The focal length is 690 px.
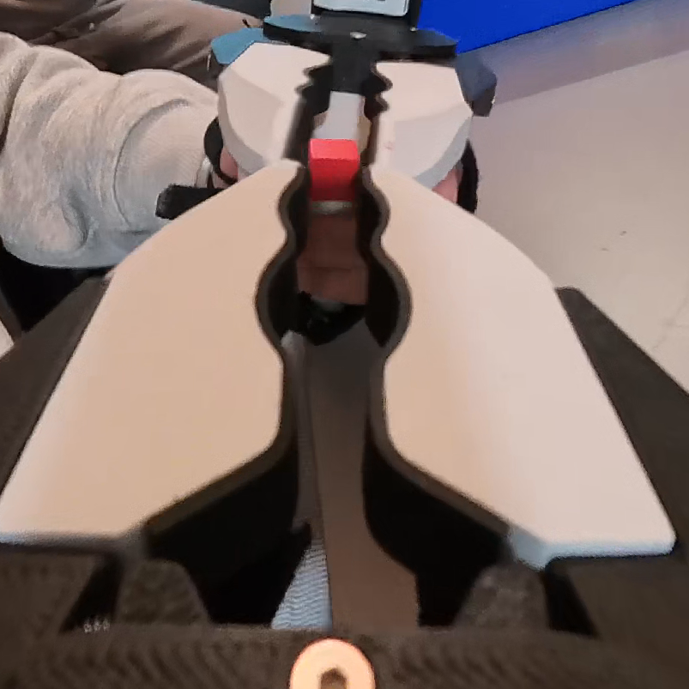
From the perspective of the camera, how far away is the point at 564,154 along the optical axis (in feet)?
1.188

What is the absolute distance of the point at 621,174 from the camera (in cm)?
33.7

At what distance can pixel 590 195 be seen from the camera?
1.094 ft

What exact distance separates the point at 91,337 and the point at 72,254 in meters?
0.338

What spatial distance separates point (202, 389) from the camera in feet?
0.268

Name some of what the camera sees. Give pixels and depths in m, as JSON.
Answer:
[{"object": "small red cube", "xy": [333, 163], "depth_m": 0.137}]

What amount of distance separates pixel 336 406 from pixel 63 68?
0.278m

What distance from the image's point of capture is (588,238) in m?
0.314

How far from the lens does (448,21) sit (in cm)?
45.1

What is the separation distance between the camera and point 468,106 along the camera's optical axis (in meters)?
0.182

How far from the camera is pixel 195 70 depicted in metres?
1.059

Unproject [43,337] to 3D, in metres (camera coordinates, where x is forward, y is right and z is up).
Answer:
(0.087, -0.038, 0.002)

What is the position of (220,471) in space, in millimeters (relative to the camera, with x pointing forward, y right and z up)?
(74, -13, -12)
